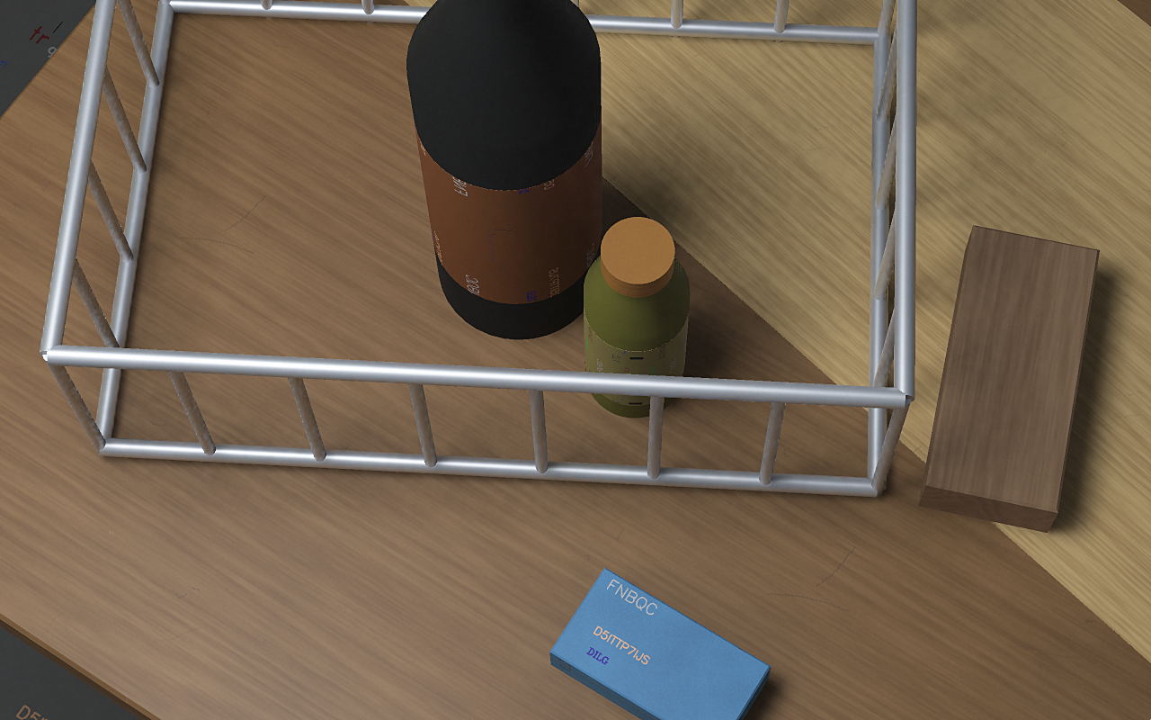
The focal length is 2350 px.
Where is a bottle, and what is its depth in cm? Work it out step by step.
Location: (636, 310)
Edge pixels: (584, 293), (689, 298)
Size in the image = sqrt((689 - 584)^2 + (298 - 293)^2) = 105 px
Physical size: about 4.4 cm
Distance from the camera = focal length * physical size / size in the image = 2350 * 4.4 / 105 = 98.5 cm
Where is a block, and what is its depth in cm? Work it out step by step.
Location: (1010, 380)
Edge pixels: (986, 519), (1037, 238)
Size in the image = sqrt((1037 - 986)^2 + (519 - 238)^2) = 286 px
Physical size: about 13.1 cm
Distance from the camera = focal length * physical size / size in the image = 2350 * 13.1 / 286 = 107.6 cm
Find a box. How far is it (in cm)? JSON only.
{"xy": [655, 657], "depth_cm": 99.5}
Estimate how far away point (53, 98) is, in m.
1.13
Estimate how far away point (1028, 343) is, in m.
1.04
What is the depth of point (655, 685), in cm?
99.0
